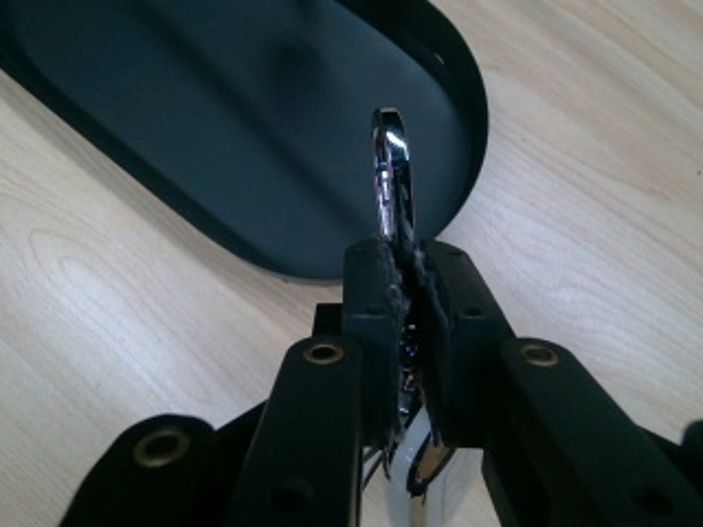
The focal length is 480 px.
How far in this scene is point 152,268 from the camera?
240 millimetres

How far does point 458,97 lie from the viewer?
24.8cm

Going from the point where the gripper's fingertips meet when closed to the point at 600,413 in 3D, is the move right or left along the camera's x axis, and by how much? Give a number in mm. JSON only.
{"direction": "right", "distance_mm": 20}

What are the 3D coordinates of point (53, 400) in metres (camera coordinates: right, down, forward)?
(-0.142, 0.065, 0.230)

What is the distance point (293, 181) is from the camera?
0.24 meters

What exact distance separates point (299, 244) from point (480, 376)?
0.555 ft

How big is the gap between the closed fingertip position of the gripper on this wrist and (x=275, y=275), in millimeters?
132

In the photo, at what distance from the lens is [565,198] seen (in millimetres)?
245

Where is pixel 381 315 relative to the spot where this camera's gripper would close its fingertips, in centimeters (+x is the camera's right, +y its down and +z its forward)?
(-0.7, 0.2, -3.3)

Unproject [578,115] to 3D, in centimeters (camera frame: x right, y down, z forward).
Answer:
(12.2, -8.0, 25.2)

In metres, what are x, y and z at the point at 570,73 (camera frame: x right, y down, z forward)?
(0.119, -0.104, 0.256)

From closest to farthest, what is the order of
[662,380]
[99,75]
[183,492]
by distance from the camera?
1. [183,492]
2. [662,380]
3. [99,75]

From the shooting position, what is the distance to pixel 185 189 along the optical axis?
244 mm

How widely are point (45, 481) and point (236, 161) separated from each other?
176mm

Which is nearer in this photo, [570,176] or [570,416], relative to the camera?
[570,416]

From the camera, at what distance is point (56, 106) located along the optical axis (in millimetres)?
249

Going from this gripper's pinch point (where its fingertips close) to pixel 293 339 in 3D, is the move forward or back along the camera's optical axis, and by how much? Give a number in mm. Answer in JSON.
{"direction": "forward", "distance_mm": 122}

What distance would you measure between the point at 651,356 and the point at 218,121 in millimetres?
249

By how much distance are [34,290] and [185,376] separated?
0.287 ft

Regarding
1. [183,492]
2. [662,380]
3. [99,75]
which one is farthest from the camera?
[99,75]

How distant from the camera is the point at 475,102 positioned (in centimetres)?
23.2

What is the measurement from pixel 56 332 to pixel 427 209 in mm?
192

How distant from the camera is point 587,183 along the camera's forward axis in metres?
0.25

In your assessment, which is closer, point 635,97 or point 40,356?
point 40,356

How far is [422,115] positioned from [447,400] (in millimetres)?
199

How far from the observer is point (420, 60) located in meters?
0.25

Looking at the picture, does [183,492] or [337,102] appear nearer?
[183,492]
